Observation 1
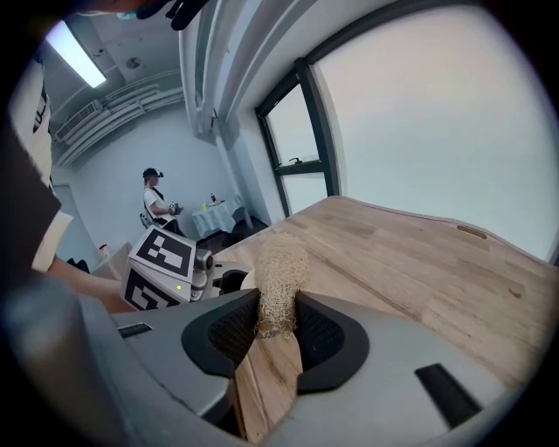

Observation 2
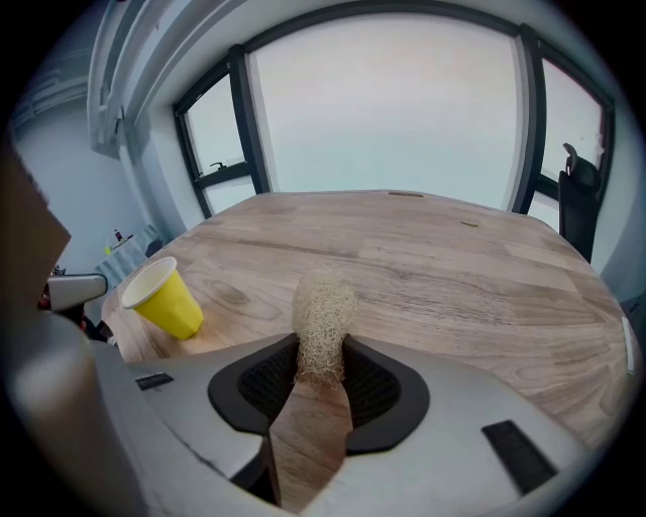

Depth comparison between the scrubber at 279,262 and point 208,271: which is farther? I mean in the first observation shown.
point 208,271

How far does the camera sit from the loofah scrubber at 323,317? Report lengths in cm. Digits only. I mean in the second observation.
10.1

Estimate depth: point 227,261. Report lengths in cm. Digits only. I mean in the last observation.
24.4

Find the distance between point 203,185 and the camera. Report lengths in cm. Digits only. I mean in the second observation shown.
115.5

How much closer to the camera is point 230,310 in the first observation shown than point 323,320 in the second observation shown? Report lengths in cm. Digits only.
3.2

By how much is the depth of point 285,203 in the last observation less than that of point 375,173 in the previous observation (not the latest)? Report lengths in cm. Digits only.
23.2

